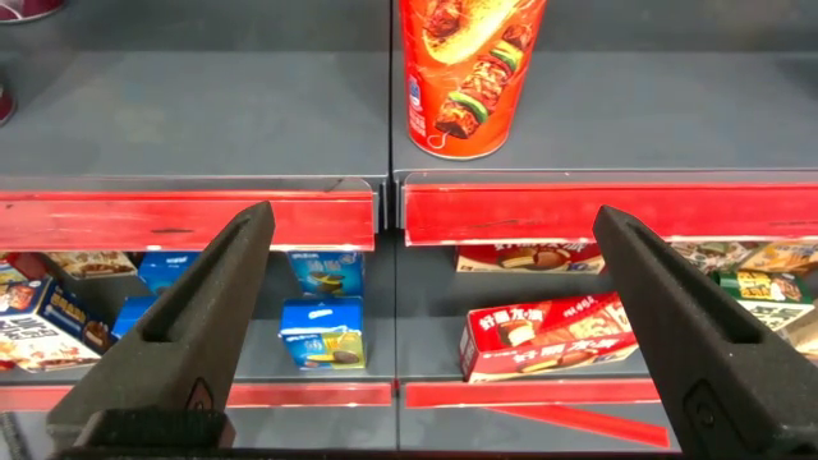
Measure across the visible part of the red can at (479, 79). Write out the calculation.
Actual size: about 6.6 cm
Endpoints: (405, 79), (524, 79)
Size in pixels = 524 - 405 = 119 px
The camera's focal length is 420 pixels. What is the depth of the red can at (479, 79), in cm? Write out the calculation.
Distance = focal length * actual size / size in pixels = 420 * 6.6 / 119 = 23.3 cm
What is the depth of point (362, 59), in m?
0.333
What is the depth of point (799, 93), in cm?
29.2
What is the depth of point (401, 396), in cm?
56.4
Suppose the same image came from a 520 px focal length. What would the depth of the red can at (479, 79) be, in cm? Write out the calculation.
Distance = focal length * actual size / size in pixels = 520 * 6.6 / 119 = 28.8 cm
